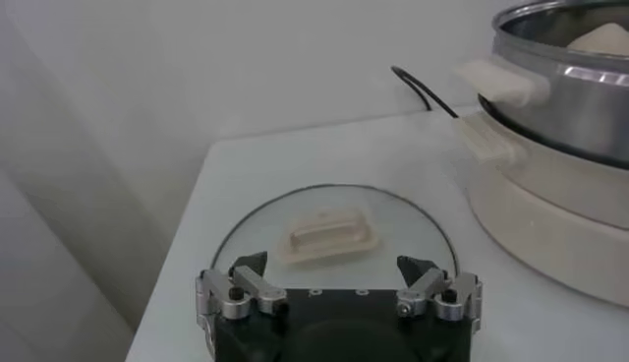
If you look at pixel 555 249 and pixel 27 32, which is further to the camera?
pixel 27 32

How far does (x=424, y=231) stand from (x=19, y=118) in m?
0.72

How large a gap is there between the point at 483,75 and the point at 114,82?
587mm

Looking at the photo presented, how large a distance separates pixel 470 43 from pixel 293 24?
1.066 ft

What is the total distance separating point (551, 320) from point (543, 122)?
18.0cm

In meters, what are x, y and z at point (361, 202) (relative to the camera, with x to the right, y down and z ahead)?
(0.062, 0.027, 0.448)

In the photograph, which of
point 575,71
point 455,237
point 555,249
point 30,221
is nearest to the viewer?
point 575,71

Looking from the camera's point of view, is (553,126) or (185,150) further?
(185,150)

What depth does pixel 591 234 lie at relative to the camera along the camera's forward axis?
10.73 inches

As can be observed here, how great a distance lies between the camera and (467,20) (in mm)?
565

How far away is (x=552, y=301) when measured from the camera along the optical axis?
0.31 meters

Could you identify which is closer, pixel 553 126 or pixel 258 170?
pixel 553 126

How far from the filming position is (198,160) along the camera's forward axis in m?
0.67

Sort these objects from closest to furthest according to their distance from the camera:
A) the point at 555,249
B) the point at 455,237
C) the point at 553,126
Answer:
the point at 553,126 < the point at 555,249 < the point at 455,237

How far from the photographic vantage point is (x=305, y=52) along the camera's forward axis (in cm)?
57.2

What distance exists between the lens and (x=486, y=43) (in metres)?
0.59

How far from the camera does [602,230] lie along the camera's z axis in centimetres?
26.6

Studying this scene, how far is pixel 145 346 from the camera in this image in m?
0.32

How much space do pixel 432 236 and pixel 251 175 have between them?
298 mm

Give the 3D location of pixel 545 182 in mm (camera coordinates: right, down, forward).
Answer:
(204, 0, 284)

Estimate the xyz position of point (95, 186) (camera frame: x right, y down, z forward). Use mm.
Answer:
(-468, 8, 680)

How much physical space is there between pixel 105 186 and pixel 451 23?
2.474 feet

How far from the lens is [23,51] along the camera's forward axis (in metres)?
0.53
